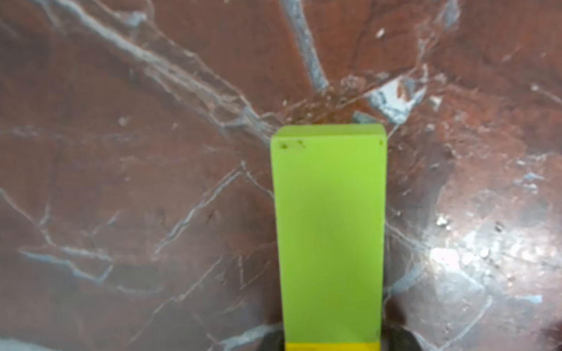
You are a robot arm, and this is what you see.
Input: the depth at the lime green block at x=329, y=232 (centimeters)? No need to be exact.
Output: approximately 7 cm
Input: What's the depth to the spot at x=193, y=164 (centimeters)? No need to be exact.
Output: approximately 9 cm
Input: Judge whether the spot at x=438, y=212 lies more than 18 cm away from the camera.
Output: nope
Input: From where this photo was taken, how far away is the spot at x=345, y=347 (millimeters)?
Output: approximately 81 mm
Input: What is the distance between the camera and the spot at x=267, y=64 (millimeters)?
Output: approximately 76 mm
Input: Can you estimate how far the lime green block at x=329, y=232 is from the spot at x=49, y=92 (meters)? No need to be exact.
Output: approximately 0.07 m
